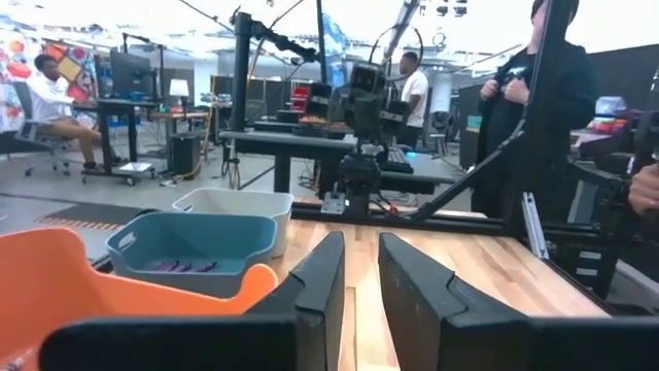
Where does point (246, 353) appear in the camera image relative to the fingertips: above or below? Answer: Below.
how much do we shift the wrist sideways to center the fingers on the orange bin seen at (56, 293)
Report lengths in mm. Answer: 288 mm to the left.
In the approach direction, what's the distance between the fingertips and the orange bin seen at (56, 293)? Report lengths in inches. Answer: About 7.0 in.
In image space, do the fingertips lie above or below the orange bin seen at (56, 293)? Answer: Above.
